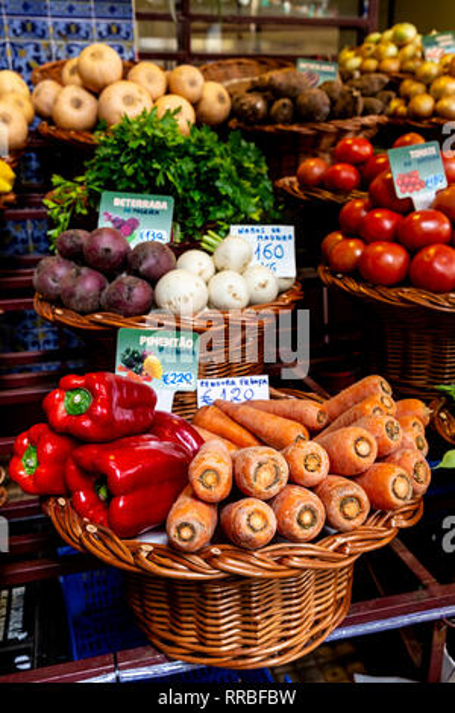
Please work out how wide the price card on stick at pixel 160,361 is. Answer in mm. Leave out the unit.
91
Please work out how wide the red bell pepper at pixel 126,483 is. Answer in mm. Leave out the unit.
94
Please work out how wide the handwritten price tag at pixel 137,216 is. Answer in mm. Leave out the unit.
97
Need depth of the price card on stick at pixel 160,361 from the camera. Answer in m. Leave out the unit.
1.074
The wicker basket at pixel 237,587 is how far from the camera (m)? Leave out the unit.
0.839
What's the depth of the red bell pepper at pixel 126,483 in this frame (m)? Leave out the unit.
0.870
